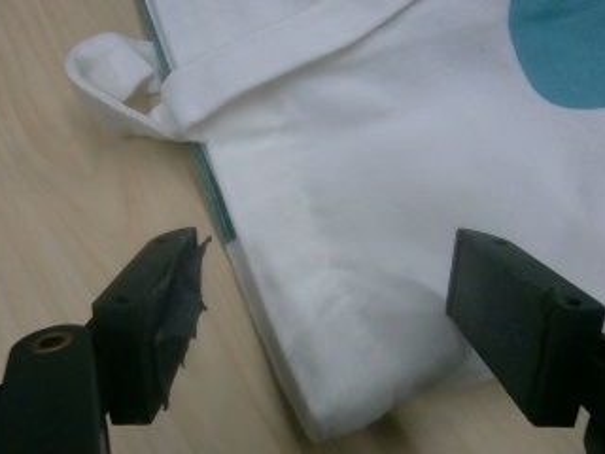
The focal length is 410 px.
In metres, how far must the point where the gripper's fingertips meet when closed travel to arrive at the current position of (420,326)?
0.032

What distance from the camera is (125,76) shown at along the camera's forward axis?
0.142 meters

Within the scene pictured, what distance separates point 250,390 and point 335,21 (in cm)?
13.4

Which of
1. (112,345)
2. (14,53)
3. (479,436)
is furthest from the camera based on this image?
(14,53)

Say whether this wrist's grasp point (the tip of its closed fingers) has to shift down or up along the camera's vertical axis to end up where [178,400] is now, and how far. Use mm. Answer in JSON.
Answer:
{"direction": "down", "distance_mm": 45}

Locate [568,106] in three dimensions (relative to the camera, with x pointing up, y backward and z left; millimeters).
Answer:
(46, -159, -101)

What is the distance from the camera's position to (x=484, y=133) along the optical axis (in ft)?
0.500

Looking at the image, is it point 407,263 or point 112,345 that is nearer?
point 112,345

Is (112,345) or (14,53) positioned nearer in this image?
(112,345)

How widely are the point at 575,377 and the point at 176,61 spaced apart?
0.497 ft

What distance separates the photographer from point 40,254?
0.460ft

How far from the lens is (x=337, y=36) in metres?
0.153

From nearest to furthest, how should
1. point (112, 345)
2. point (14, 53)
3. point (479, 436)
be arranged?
point (112, 345)
point (479, 436)
point (14, 53)

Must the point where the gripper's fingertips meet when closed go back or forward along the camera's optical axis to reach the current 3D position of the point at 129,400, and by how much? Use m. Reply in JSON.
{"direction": "back", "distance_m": 0.047}

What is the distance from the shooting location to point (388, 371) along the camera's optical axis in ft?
0.370

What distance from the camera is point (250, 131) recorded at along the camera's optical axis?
14.1 cm

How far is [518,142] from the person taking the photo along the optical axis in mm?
151

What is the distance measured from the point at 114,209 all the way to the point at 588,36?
19.8 cm

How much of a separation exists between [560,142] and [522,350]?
10.9cm

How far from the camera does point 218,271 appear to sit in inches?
5.48

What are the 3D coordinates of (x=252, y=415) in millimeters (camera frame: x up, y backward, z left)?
(-55, -120, 15)

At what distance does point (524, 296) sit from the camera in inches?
2.88

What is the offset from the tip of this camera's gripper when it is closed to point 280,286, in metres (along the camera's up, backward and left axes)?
(-0.011, -0.009, 0.011)

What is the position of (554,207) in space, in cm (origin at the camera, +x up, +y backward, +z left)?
(0.7, -14.1, -8.5)

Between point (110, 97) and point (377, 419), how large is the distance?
135mm

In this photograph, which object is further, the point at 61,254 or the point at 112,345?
the point at 61,254

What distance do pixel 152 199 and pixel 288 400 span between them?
0.281ft
